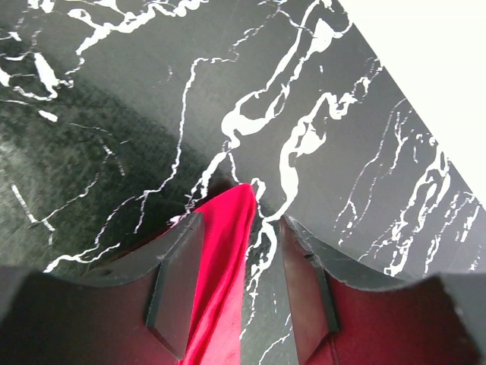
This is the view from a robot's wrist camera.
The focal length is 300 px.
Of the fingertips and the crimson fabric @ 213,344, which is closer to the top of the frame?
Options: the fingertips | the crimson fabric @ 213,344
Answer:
the fingertips
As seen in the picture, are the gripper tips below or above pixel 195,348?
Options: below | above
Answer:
above
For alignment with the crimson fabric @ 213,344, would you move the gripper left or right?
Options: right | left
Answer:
left
